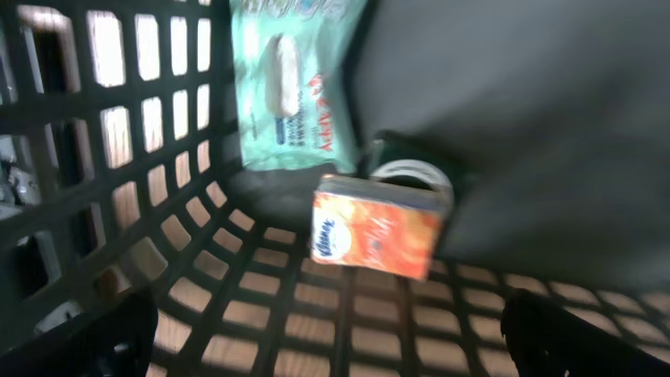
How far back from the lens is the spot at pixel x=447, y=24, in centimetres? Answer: 19.7
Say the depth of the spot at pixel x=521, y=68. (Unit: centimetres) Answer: 20.4
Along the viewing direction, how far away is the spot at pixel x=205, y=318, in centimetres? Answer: 17.0
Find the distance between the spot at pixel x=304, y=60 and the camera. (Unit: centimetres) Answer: 17.8
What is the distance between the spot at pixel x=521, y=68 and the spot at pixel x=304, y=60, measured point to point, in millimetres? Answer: 132
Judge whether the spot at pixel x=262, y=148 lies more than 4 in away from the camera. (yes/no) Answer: Yes.
